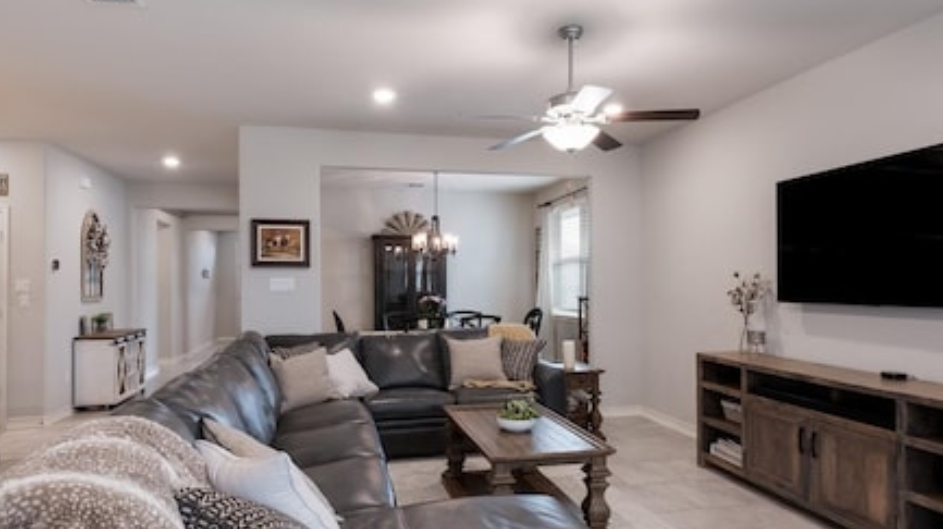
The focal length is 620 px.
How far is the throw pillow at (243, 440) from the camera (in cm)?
211.0
